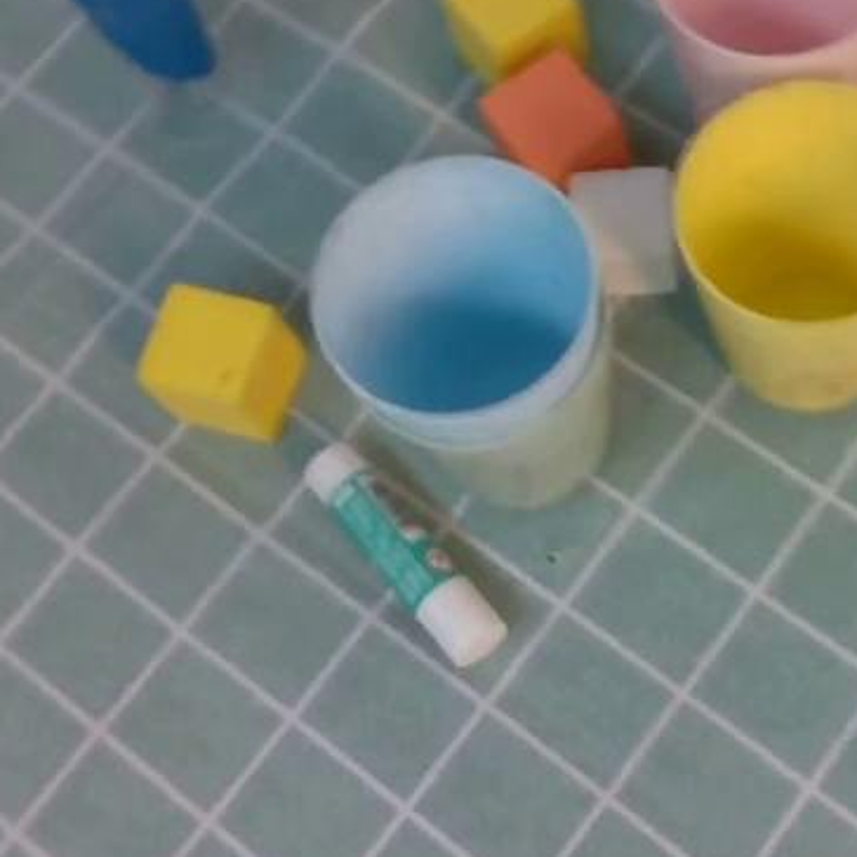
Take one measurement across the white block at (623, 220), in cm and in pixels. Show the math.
True size: about 4.4 cm
Endpoints: (620, 171), (628, 296)
Apparent size = sqrt((628 - 620)^2 + (296 - 171)^2) = 125 px
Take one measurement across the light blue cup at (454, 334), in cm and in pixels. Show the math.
True size: about 7.8 cm
Endpoints: (323, 351), (601, 316)
Apparent size = sqrt((601 - 323)^2 + (351 - 316)^2) = 280 px
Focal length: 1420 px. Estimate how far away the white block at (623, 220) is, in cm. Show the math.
Distance from the camera = focal length * true size / apparent size = 1420 * 4.4 / 125 = 50.0 cm
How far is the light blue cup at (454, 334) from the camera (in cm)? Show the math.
Distance from the camera = focal length * true size / apparent size = 1420 * 7.8 / 280 = 39.6 cm
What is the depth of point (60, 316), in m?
0.530
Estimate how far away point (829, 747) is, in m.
0.457
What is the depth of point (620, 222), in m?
0.490
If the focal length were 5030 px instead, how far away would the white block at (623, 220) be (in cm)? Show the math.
Distance from the camera = focal length * true size / apparent size = 5030 * 4.4 / 125 = 177.1 cm
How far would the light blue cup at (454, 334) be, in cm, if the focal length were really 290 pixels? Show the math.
Distance from the camera = focal length * true size / apparent size = 290 * 7.8 / 280 = 8.1 cm
